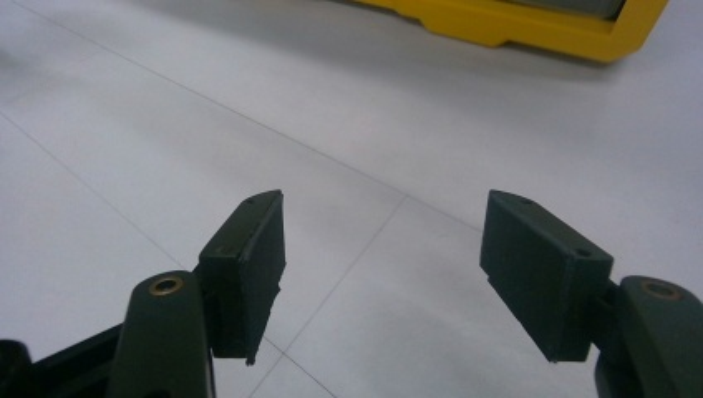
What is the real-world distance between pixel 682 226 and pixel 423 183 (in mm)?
118

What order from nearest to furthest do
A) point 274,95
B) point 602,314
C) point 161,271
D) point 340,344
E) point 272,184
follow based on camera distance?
point 602,314
point 340,344
point 161,271
point 272,184
point 274,95

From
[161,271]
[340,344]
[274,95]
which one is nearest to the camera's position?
[340,344]

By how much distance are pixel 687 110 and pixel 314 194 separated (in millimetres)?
214

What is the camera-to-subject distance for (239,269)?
6.9 cm

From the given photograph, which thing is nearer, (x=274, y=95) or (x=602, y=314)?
(x=602, y=314)

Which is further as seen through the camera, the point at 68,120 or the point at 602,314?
the point at 68,120

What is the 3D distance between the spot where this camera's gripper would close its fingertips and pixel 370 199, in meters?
0.078

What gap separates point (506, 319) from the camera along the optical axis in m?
0.148

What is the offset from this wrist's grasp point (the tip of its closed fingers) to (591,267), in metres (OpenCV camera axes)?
(0.037, 0.007, -0.044)

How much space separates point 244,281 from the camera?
0.229 ft

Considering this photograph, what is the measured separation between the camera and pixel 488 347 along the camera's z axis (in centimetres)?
14.3

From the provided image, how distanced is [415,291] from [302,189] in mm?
82

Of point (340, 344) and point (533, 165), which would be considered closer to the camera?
point (340, 344)

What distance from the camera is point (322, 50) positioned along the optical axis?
0.276m

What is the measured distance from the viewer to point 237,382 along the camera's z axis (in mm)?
146

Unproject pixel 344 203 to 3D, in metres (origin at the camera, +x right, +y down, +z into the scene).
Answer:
(-0.004, 0.002, 0.192)

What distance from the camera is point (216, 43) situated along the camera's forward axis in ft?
0.986

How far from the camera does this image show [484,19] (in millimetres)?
237

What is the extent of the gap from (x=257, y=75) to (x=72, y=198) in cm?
14.4

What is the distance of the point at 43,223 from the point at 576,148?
0.987ft

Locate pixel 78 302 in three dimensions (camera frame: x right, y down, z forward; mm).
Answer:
(-132, 51, 173)

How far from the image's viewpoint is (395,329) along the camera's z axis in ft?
0.497

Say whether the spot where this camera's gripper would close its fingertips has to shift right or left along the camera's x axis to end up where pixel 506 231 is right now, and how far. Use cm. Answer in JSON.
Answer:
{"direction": "right", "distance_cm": 3.0}

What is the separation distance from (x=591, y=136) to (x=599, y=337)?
0.167 metres

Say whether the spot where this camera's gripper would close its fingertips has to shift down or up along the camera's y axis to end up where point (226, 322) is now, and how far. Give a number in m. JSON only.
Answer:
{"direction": "down", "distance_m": 0.018}

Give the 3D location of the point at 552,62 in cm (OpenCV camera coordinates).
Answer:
(13.3, -9.0, 23.6)
